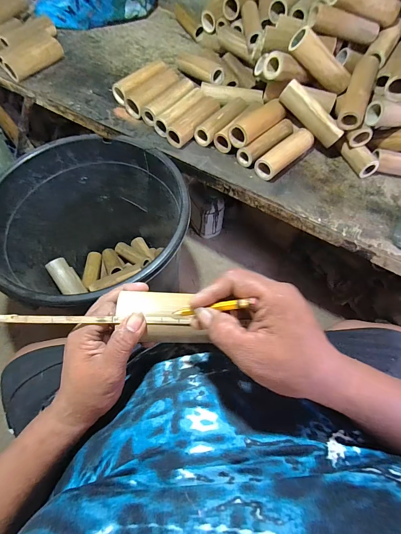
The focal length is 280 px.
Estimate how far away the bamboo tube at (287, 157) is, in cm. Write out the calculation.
Edges: (257, 175), (311, 133)
Actual size ≈ 17.5 cm
Size in pixels = √((311 − 257)² + (175 − 133)²) = 68 px
Depth = focal length × actual size ÷ size in pixels = 280 × 17.5 ÷ 68 = 72.1 cm
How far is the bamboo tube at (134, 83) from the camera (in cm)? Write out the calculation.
Edges: (116, 102), (161, 61)
Actual size ≈ 18.1 cm
Size in pixels = √((161 − 116)² + (102 − 61)²) = 61 px
Depth = focal length × actual size ÷ size in pixels = 280 × 18.1 ÷ 61 = 83.1 cm
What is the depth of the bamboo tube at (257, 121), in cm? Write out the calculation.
Edges: (230, 142), (281, 104)
Actual size ≈ 16.0 cm
Size in pixels = √((281 − 230)² + (142 − 104)²) = 64 px
Depth = focal length × actual size ÷ size in pixels = 280 × 16.0 ÷ 64 = 70.0 cm
